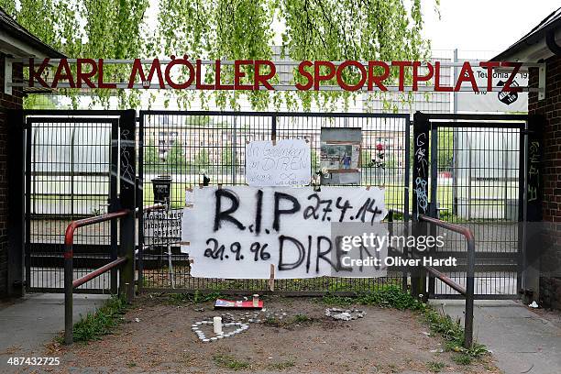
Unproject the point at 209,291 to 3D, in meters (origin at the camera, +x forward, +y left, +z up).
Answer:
(7.47, 0.92, -1.34)

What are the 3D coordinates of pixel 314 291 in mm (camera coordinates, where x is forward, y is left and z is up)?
(7441, -442, -1350)

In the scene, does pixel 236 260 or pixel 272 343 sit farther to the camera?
pixel 236 260

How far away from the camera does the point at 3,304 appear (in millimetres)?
7066

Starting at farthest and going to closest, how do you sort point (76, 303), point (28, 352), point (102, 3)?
point (102, 3)
point (76, 303)
point (28, 352)

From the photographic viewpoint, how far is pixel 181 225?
722cm

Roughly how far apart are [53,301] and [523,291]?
5.96m

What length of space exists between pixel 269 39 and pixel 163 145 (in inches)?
153

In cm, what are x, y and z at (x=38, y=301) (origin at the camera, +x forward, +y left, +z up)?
(729, 305, -144)

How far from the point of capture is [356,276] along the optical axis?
24.1 ft

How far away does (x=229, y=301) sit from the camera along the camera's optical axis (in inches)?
281

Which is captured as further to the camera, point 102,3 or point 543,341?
point 102,3

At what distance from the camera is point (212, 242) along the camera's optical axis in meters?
7.23

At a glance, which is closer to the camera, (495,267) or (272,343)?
(272,343)

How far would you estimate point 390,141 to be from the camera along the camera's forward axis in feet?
23.9

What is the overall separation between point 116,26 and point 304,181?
17.4 feet

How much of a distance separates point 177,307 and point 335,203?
2.31 metres

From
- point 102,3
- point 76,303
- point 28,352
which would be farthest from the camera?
point 102,3

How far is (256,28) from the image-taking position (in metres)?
9.88

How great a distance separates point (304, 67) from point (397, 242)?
2.54 m

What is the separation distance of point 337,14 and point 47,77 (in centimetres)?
513

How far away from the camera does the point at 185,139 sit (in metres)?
7.19

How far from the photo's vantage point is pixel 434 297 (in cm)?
722
